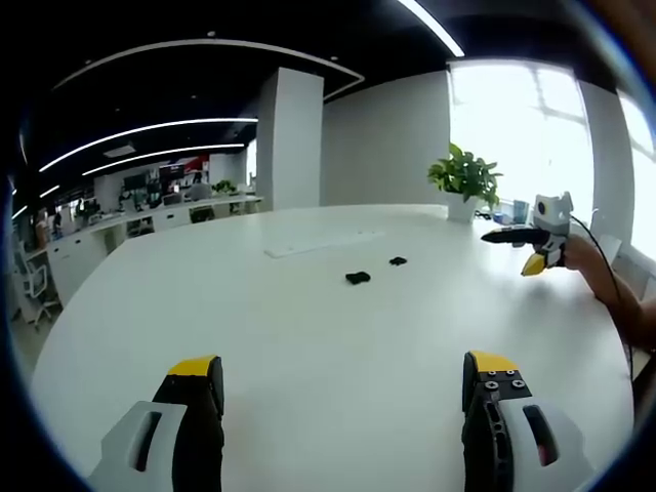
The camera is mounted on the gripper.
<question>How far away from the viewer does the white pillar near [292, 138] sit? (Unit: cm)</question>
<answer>238.1 cm</answer>
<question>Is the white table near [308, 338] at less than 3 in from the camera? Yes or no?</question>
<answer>no</answer>
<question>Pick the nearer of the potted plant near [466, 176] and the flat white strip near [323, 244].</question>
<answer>the flat white strip</answer>
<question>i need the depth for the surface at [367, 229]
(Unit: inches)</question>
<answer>23.8 in</answer>
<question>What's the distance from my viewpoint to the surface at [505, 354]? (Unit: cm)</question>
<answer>14.1 cm</answer>
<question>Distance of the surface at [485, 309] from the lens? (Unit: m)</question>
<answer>0.215 m</answer>
